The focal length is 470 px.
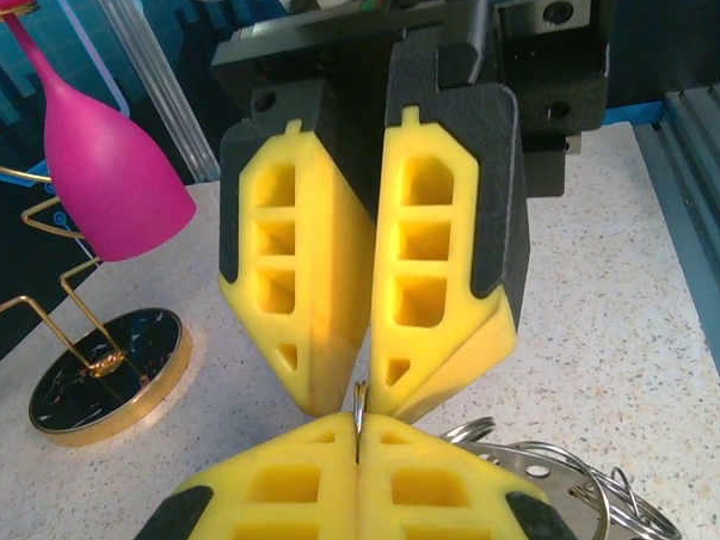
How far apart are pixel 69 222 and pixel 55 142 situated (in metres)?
0.398

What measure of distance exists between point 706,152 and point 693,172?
3.1 cm

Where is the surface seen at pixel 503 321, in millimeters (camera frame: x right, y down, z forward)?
(27, 10, 89)

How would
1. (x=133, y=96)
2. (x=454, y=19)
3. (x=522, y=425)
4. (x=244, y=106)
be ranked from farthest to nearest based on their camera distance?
1. (x=133, y=96)
2. (x=522, y=425)
3. (x=244, y=106)
4. (x=454, y=19)

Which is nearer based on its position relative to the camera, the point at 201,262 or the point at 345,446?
the point at 345,446

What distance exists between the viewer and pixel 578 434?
0.925 feet

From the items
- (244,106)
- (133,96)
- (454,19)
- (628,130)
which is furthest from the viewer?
(133,96)

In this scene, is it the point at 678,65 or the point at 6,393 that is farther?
the point at 678,65

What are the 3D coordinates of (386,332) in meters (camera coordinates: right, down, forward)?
(0.005, 0.012, 0.092)

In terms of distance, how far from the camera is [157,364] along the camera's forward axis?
420 millimetres

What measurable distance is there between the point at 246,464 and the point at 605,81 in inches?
4.35

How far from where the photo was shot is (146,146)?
1.055 ft

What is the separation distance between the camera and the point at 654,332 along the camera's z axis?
321 mm

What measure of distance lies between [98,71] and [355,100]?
734 mm

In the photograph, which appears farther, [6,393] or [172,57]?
[172,57]

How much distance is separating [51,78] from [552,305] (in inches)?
15.10

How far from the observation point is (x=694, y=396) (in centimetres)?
28.0

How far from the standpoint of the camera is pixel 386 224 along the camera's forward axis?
0.306 ft

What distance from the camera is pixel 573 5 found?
0.097 metres

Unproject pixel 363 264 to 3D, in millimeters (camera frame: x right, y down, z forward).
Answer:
(1, -1, 126)

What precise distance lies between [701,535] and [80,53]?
83.8 cm

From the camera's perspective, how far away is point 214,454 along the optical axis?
348 millimetres

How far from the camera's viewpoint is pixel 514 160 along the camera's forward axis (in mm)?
85
